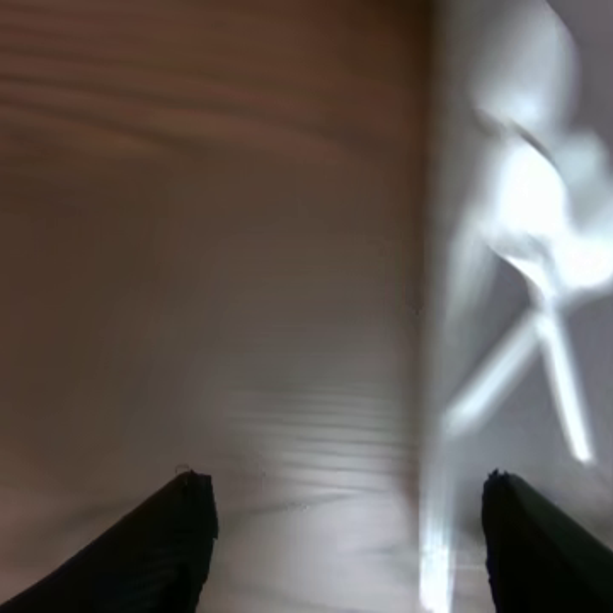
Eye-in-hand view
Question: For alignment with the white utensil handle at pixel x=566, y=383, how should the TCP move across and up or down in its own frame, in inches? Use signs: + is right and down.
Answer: 4.7, 3.6

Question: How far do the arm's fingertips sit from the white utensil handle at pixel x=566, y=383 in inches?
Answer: 8.9

